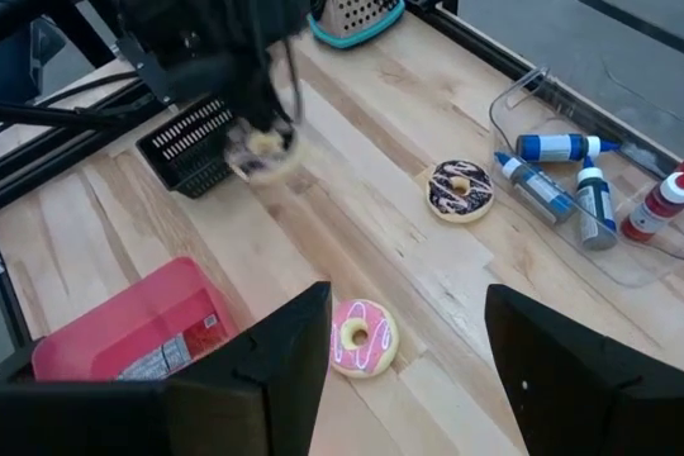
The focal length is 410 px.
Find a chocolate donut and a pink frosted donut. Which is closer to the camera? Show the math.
Chocolate donut: at (460, 184), depth: about 51.8 cm
Pink frosted donut: at (361, 355), depth: about 42.4 cm
Comparison: 42.4 < 51.8
Closer: pink frosted donut
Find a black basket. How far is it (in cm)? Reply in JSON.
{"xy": [181, 147], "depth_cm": 59.9}
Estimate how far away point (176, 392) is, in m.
0.04
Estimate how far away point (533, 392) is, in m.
0.08
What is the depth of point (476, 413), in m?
0.41
